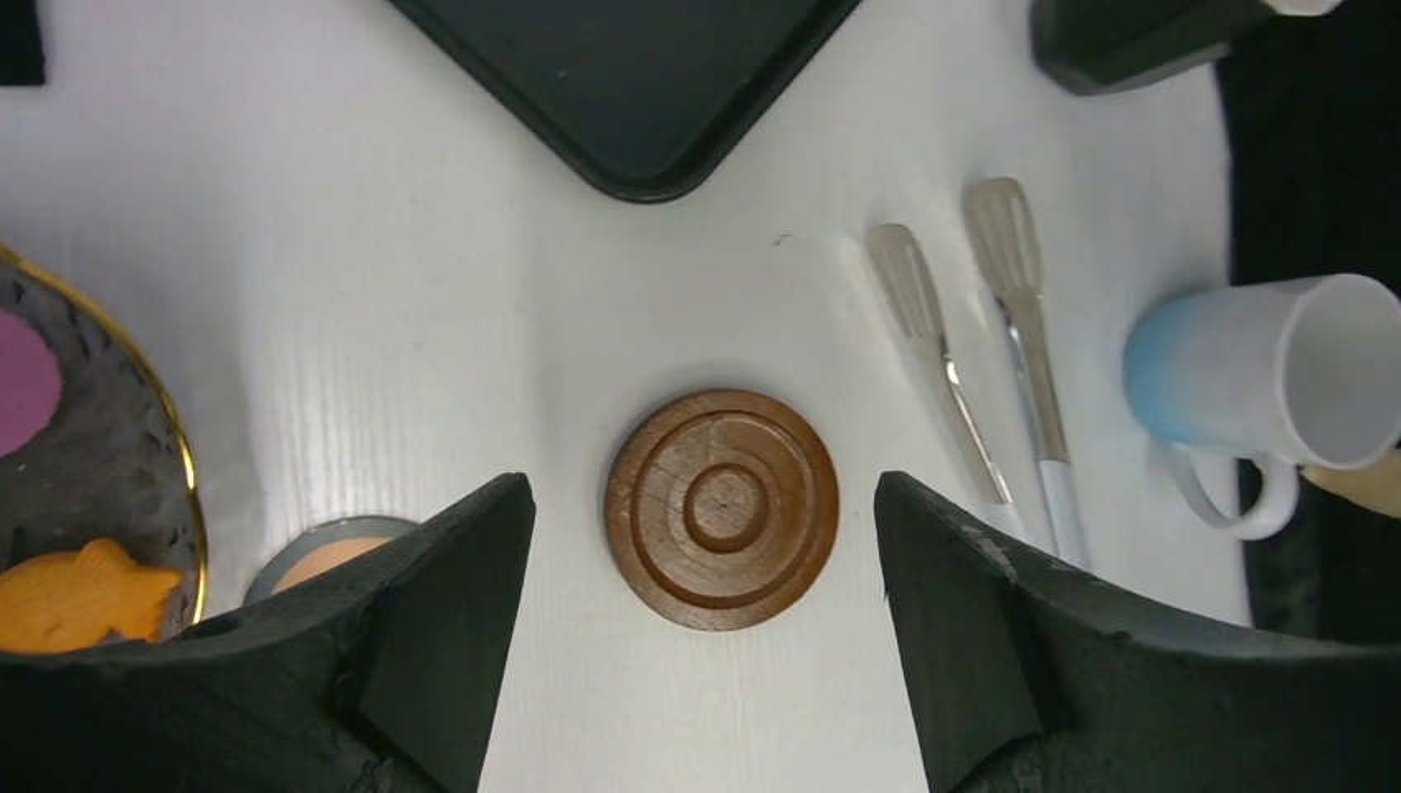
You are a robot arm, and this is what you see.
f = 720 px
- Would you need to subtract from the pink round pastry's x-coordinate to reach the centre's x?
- no
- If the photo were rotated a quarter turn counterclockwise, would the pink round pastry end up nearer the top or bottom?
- bottom
